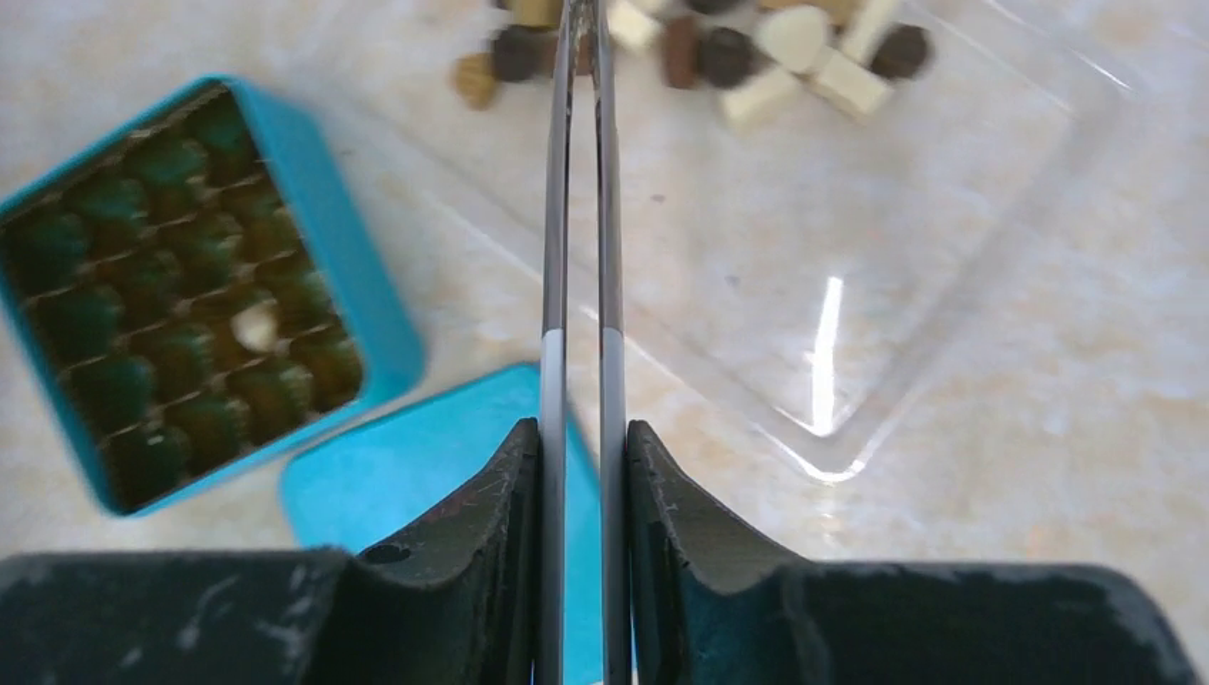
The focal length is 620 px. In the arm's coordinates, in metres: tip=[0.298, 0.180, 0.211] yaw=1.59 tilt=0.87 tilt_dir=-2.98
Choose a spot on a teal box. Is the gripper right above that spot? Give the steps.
Teal box: pixel (203, 307)
Spot straight below the gripper: (651, 381)
Offset right in the image ≈ -0.242 m
Offset up in the image ≈ 0.038 m
Image right, in the arm's axes = (cos(yaw), sin(yaw)) = (cos(1.59), sin(1.59)) = (-0.019, 1.000)
Image up, in the arm's axes = (-sin(yaw), cos(yaw)) = (-1.000, -0.019)
Move = offset right × image right + offset up × image up = -0.242 × (-0.019, 1.000) + 0.038 × (-1.000, -0.019) = (-0.033, -0.243) m
Target = tip + move = (0.298, 0.180) + (-0.033, -0.243) = (0.265, -0.063) m
Length of the move = √((-0.033)² + (-0.243)²) = 0.245 m
Lined up (within 0.02 m)? 0.245 ≥ 0.02, so no
